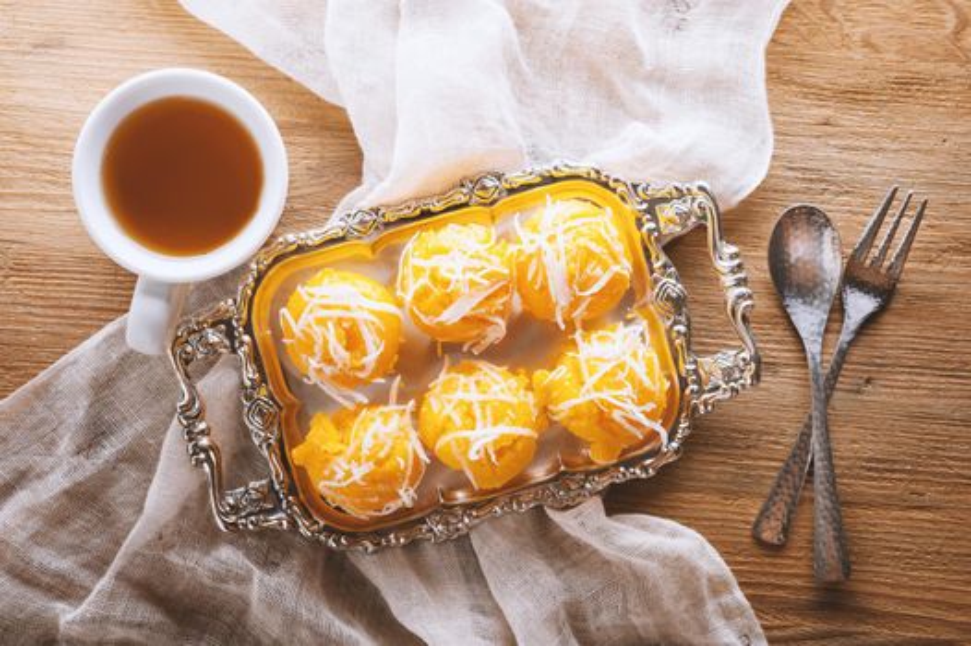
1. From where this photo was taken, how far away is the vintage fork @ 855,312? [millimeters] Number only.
611
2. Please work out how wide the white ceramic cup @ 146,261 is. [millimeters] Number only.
81
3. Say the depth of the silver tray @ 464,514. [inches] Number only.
23.1
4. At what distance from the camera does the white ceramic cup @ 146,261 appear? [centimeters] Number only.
56.6
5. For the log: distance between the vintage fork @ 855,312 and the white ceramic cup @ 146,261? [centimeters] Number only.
29.1
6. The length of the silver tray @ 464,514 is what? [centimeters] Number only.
23.2
